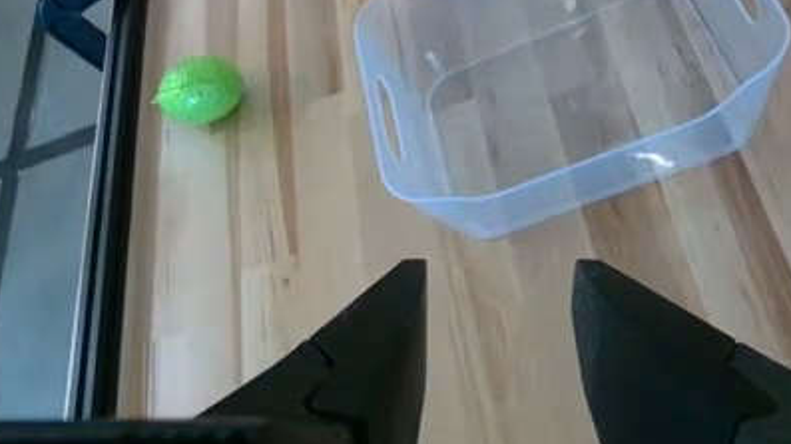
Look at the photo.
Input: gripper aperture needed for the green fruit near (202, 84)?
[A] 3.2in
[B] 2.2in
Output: B
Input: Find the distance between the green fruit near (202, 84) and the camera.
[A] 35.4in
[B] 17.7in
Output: B
